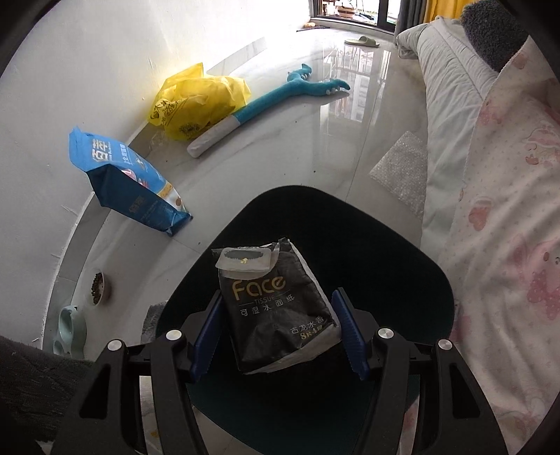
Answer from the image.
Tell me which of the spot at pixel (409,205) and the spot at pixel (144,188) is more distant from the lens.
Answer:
The spot at pixel (409,205) is the farther one.
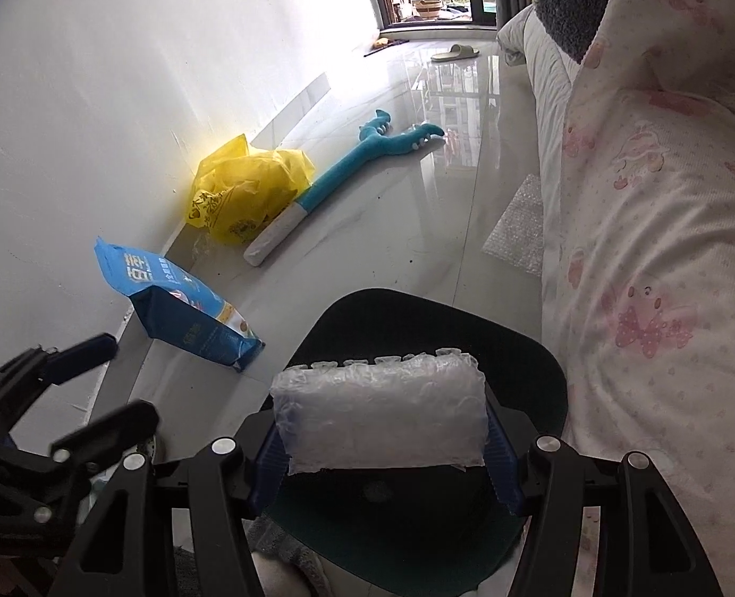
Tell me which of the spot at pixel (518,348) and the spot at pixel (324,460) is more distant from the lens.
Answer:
The spot at pixel (518,348) is the farther one.
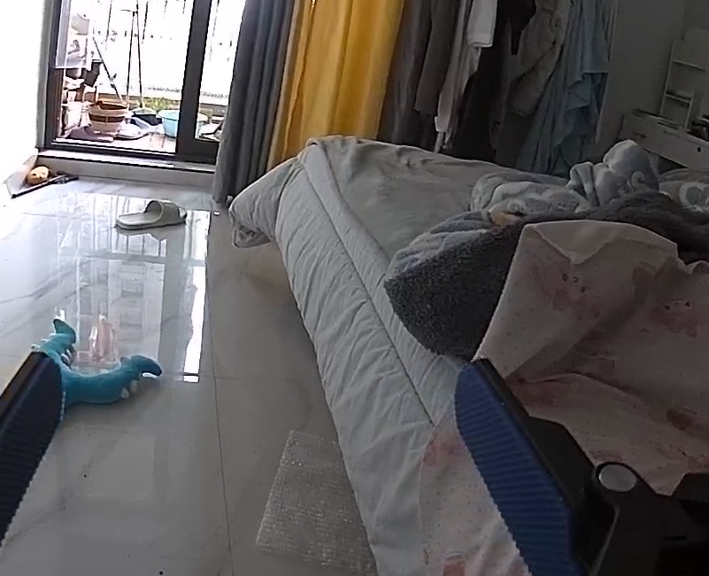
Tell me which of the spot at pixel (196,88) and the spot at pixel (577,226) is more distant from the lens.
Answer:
The spot at pixel (196,88) is the farther one.
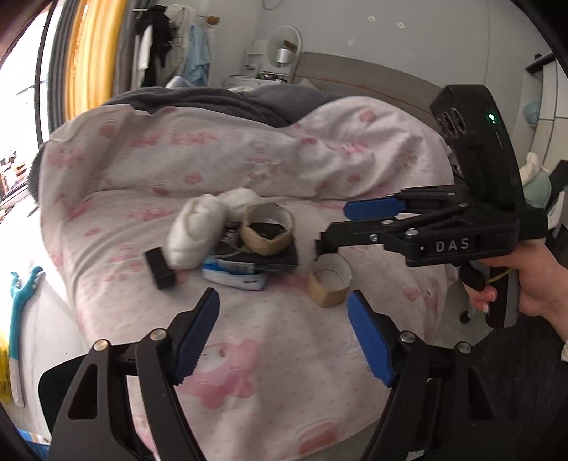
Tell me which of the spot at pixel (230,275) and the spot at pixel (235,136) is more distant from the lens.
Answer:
The spot at pixel (235,136) is the farther one.
